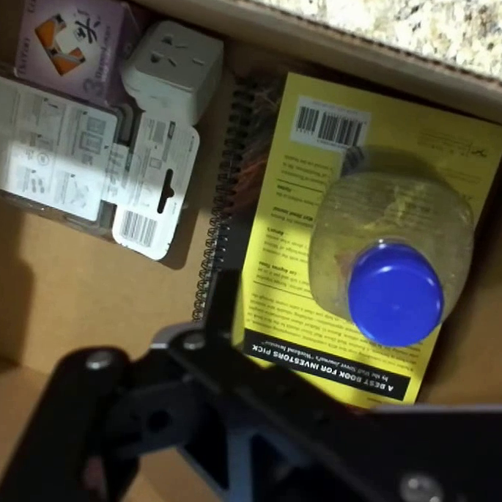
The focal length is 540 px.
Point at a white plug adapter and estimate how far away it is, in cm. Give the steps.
Location: (172, 68)
Edge pixels: (155, 114), (189, 29)
Apparent size = √((189 - 155)² + (114 - 29)²) = 92 px
Physical size ≈ 5.8 cm
Distance from the camera = focal length × physical size / apparent size = 540 × 5.8 / 92 = 34.0 cm
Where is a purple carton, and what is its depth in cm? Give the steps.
Location: (80, 26)
Edge pixels: (21, 30), (130, 52)
Apparent size = √((130 - 21)² + (52 - 30)²) = 111 px
Physical size ≈ 6.5 cm
Distance from the camera = focal length × physical size / apparent size = 540 × 6.5 / 111 = 31.6 cm
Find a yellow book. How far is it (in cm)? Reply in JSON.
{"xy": [335, 116], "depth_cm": 33.6}
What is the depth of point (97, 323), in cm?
43.0
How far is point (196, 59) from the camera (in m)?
0.339
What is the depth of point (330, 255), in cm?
21.5
